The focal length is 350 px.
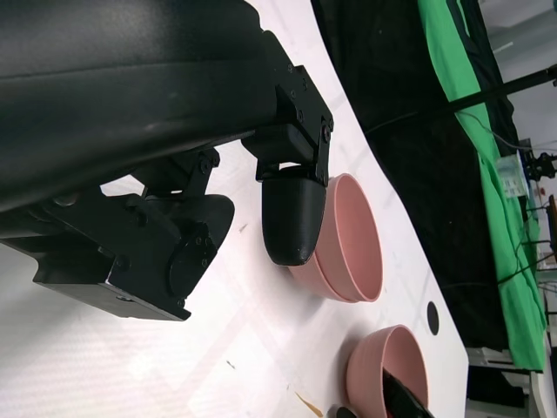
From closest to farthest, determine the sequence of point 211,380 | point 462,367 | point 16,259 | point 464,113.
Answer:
point 16,259
point 211,380
point 462,367
point 464,113

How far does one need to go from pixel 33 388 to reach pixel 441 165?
0.86 m

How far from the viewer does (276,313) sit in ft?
1.02

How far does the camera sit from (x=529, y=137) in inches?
68.37

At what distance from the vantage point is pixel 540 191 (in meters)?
1.60

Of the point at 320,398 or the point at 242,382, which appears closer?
the point at 242,382

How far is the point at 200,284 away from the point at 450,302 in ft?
3.10

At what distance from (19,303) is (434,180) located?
0.86m

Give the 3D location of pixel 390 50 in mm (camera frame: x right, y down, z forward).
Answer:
(252, -372, 806)

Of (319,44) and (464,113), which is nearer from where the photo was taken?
(319,44)

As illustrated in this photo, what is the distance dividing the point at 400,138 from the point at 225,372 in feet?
2.48

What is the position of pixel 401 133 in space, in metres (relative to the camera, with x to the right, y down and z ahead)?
(0.295, -0.187, 0.856)

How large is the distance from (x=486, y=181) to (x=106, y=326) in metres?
0.85

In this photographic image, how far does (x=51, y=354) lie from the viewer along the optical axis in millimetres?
176

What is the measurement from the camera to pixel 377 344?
34.1 centimetres

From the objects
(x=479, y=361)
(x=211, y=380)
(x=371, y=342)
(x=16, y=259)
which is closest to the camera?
(x=16, y=259)

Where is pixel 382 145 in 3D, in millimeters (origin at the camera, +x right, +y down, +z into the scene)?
(257, -163, 891)

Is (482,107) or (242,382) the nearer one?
(242,382)

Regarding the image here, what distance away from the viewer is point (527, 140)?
1687mm

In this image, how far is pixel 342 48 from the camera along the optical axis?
0.89 meters

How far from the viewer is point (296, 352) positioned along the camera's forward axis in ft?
1.05

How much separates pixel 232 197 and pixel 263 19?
23.7 cm

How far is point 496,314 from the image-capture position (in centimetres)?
94.7
